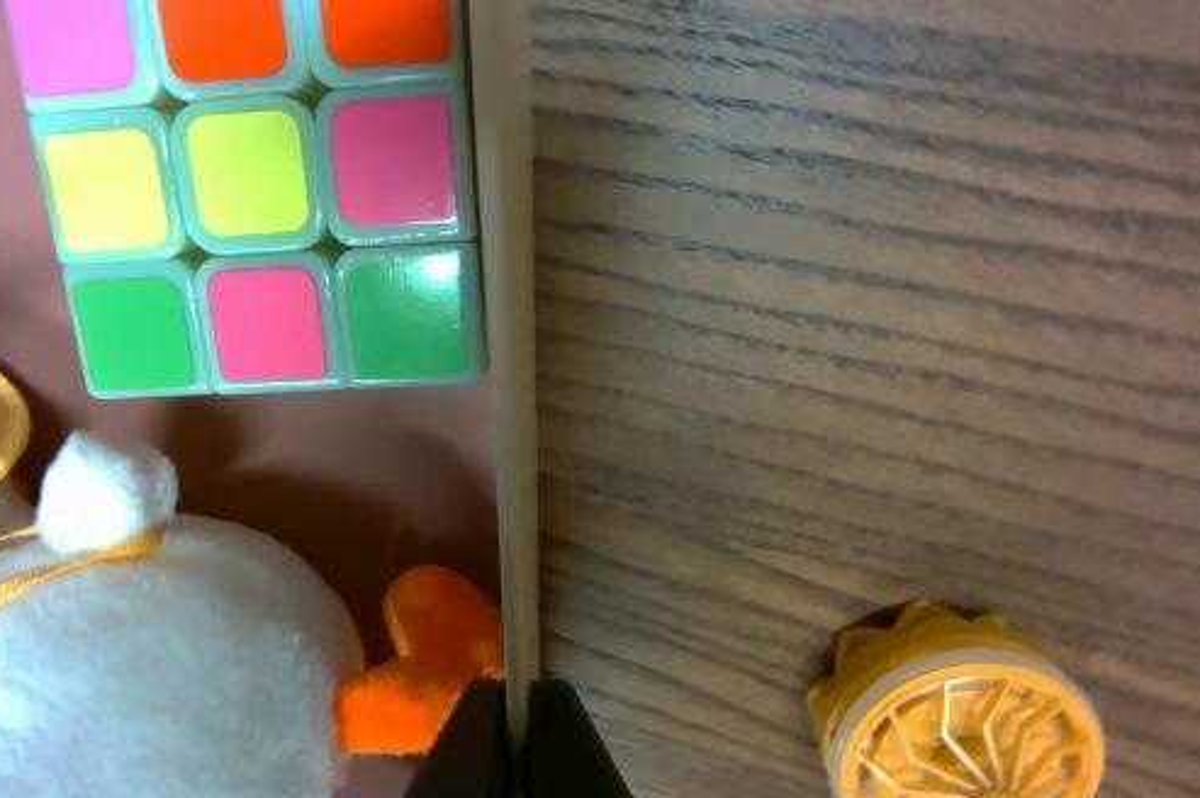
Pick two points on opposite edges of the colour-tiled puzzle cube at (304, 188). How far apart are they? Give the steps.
Actual span ≈ 5.8 cm
Endpoints: (46, 201), (472, 180)
Span in the image = √((472 − 46)² + (201 − 180)²) = 427 px
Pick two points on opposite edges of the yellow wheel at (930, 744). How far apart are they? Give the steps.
Actual span ≈ 4.8 cm
Endpoints: (832, 784), (1074, 686)
Span in the image = √((1074 − 832)² + (784 − 686)²) = 261 px
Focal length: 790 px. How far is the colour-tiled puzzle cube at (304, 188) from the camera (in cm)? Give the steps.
Depth = focal length × actual span ÷ span in the image = 790 × 5.8 ÷ 427 = 10.7 cm
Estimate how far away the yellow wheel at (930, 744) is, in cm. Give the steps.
Depth = focal length × actual span ÷ span in the image = 790 × 4.8 ÷ 261 = 14.5 cm
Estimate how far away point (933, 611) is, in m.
0.168
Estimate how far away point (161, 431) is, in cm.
16.9
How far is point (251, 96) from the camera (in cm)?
10.0
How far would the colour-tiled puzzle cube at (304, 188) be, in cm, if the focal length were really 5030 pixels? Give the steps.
Depth = focal length × actual span ÷ span in the image = 5030 × 5.8 ÷ 427 = 68.3 cm
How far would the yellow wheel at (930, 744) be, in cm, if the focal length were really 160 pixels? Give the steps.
Depth = focal length × actual span ÷ span in the image = 160 × 4.8 ÷ 261 = 2.9 cm
